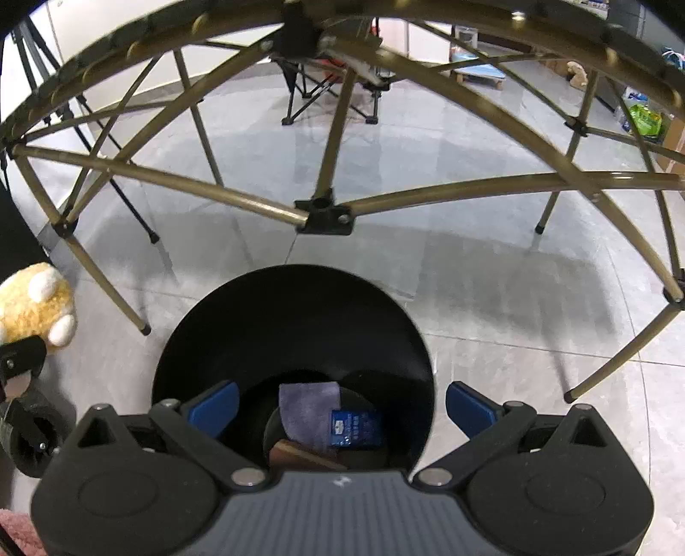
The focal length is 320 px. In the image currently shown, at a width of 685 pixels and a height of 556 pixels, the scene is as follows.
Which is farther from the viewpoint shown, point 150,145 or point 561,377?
point 150,145

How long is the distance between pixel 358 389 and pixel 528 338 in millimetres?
328

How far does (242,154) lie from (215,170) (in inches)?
10.47

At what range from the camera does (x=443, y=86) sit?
13.4 cm

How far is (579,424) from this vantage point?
0.07 meters

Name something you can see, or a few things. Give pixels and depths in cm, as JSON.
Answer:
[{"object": "bin", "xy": [291, 299], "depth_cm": 29.9}]

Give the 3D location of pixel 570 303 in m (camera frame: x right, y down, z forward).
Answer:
(0.473, -0.010, 0.546)

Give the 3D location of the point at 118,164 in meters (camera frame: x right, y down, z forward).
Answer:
(-0.206, -0.131, 0.213)

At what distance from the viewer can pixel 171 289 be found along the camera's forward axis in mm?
617

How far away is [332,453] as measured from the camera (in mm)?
411

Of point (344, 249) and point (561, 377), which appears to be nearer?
point (561, 377)

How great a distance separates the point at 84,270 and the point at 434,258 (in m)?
0.93

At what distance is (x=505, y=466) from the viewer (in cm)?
5.5

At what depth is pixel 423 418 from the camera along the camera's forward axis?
0.719ft

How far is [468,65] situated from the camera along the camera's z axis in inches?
15.55

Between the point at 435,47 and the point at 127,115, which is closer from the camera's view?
the point at 435,47

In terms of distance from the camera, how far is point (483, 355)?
502 millimetres

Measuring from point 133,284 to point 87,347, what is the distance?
0.19 metres
